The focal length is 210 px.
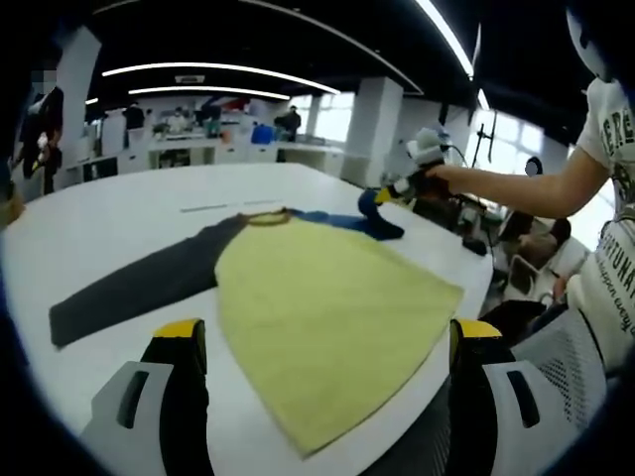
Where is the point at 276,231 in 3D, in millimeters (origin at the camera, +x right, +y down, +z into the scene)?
(-102, -5, 422)

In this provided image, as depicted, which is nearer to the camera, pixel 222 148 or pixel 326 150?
pixel 222 148

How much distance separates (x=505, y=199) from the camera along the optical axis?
0.27 m

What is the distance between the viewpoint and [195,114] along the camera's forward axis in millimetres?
4179

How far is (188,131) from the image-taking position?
4.13 meters

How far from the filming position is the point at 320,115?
16.662 feet

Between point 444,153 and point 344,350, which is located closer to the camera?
point 344,350

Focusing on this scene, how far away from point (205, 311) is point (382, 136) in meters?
4.28

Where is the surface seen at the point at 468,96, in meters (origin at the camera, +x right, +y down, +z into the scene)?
(2.836, -2.729, 2.780)

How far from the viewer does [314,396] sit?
151 millimetres

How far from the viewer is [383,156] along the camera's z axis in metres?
3.94

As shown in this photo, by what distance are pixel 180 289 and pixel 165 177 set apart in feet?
2.33

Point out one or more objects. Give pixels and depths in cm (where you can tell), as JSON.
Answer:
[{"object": "white desk", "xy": [129, 213]}, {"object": "yellow shirt", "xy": [317, 307], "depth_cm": 26.1}]

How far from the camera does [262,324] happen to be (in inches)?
8.61

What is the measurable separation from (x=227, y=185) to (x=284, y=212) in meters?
0.30

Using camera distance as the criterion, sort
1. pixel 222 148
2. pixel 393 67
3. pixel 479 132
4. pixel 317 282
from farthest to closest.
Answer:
pixel 393 67 > pixel 222 148 > pixel 479 132 > pixel 317 282

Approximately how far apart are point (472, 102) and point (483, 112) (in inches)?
12.00

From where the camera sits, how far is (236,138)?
2.13 meters
